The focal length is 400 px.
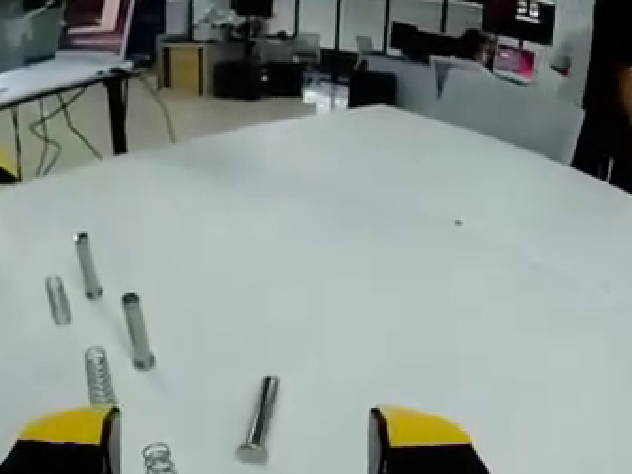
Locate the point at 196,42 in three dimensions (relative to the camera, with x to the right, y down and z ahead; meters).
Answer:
(-1.393, -2.463, 4.415)

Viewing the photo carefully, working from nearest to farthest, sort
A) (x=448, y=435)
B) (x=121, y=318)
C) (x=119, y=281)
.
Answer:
(x=448, y=435)
(x=121, y=318)
(x=119, y=281)

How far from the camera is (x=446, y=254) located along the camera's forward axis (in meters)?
0.43

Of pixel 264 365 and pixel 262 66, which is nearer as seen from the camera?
pixel 264 365

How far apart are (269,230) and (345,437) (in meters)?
0.26

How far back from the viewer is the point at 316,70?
4889 mm

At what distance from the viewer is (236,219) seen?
451mm

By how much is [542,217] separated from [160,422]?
0.61m

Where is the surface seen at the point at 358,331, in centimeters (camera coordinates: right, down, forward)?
(3.5, 7.4, 30.7)

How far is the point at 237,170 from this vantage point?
599 millimetres

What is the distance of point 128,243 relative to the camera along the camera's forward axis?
0.38m

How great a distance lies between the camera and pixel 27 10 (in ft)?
12.19

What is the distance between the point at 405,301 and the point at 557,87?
3500 mm

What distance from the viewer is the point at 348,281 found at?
0.37m

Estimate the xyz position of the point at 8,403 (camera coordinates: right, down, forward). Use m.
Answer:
(-0.196, 0.113, 0.187)

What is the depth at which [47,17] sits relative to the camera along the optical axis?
12.803 ft

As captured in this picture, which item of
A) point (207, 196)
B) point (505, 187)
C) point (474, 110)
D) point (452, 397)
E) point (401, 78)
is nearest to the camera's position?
point (452, 397)

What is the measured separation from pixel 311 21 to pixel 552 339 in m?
5.52

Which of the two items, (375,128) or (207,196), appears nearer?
(207,196)

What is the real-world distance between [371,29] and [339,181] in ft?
16.34

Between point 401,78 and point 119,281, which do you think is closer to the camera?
point 119,281

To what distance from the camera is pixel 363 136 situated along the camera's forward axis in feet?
2.80

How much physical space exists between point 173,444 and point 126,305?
89 mm
